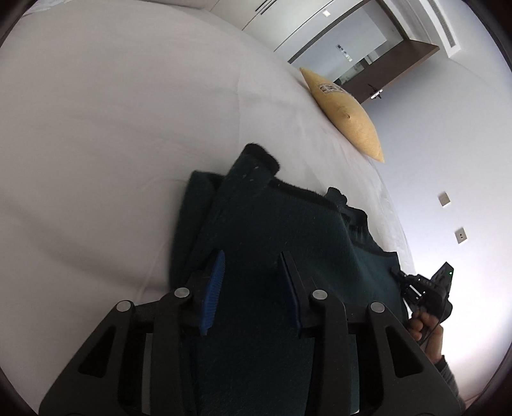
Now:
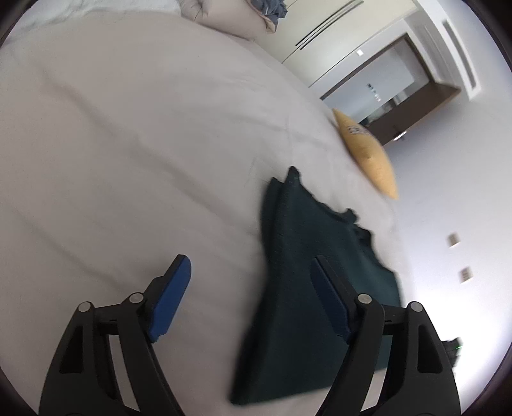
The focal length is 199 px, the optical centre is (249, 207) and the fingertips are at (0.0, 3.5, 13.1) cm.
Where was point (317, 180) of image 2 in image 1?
[285, 152]
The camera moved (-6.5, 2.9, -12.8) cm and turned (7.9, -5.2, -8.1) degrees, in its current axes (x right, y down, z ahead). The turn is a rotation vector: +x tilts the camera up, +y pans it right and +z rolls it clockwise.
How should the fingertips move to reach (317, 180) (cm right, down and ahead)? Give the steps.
Same point in image 1: (285, 152)
Lens distortion: too large to triangulate
Estimated depth ≈ 34.9 cm
Right of the camera ≈ 12.6 cm
Down from the camera ≈ -5.1 cm
From the fingertips = (right, down, depth) - fingertips = (12.6, -5.1, 34.9) - (0.0, 3.5, 13.1) = (12.6, -8.6, 21.8) cm
Between the fingers? no
